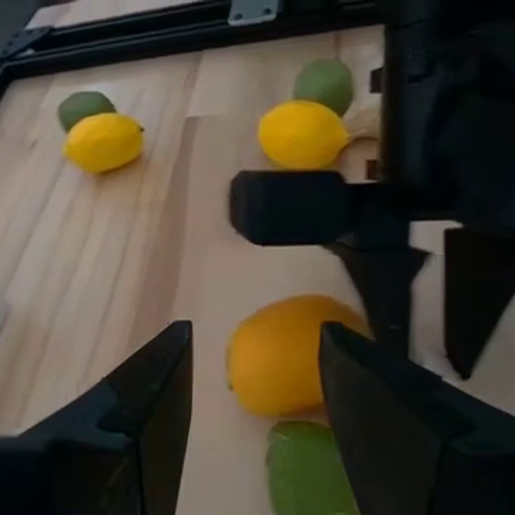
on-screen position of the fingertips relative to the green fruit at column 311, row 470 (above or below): above
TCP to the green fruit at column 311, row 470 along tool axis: 6.8 cm
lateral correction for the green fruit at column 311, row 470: right
